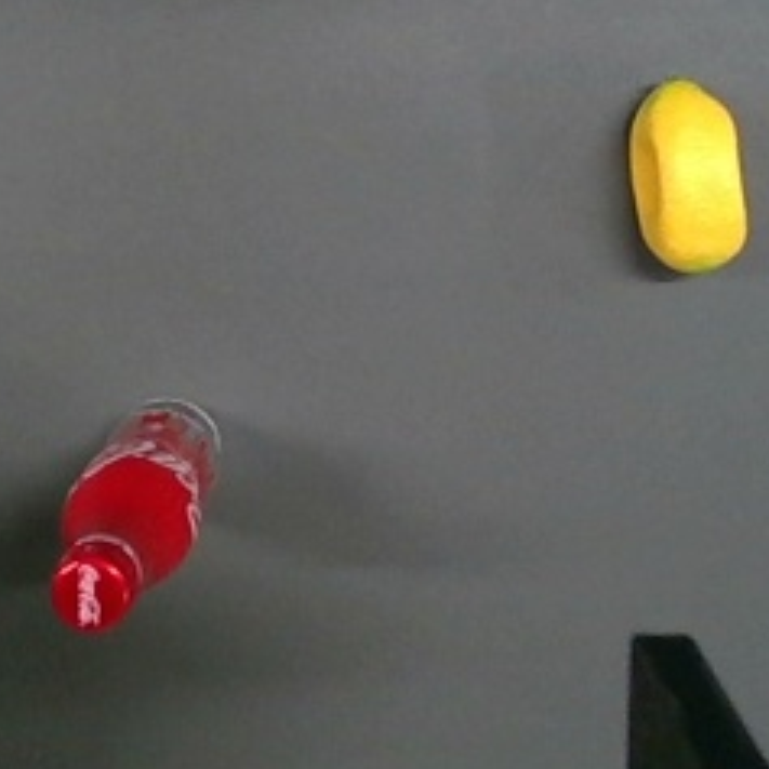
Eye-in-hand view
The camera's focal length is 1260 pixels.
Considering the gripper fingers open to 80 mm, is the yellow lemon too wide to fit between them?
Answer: no
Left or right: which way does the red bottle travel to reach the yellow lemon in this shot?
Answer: right
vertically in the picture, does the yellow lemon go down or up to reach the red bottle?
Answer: down
